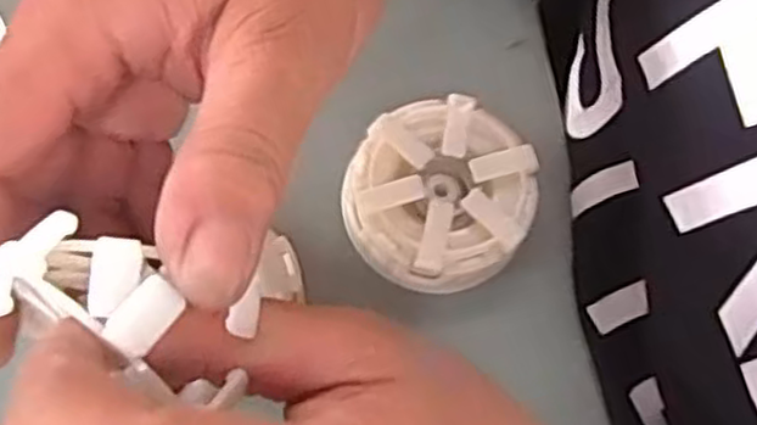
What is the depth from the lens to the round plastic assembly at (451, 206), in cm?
29.3
